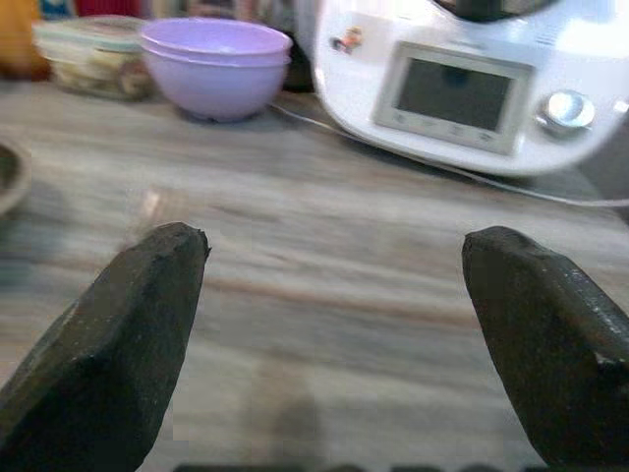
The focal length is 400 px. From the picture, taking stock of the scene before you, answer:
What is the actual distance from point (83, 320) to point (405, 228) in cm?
22.5

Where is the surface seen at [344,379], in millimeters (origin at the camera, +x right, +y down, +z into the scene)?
(12, 60, 162)

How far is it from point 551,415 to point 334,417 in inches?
3.74

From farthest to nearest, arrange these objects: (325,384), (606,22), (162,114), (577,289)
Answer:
(162,114) > (606,22) > (325,384) > (577,289)

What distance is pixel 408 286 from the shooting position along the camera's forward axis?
214mm

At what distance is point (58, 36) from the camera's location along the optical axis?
14.94 inches

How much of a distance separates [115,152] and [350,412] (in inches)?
10.40

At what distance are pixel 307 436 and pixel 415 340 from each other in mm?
68

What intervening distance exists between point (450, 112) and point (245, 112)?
185mm

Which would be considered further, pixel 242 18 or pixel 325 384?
pixel 242 18

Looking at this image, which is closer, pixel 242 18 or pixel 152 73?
pixel 152 73

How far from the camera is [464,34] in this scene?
1.091ft

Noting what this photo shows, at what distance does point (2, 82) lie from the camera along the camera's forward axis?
40.4 cm

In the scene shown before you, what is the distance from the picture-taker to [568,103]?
0.311m

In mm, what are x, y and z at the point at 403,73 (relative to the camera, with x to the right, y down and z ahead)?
(76, -136, 344)

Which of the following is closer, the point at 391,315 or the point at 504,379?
the point at 504,379

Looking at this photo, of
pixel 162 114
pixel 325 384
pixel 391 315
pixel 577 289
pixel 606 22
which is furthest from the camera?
pixel 162 114

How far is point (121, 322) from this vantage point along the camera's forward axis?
0.196 feet

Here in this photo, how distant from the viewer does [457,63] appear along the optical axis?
13.16 inches

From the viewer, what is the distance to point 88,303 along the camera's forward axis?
0.064 m

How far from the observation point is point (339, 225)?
0.258m

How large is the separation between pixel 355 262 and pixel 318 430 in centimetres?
10.2

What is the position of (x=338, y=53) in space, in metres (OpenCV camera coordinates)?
(0.021, -0.163, 0.366)
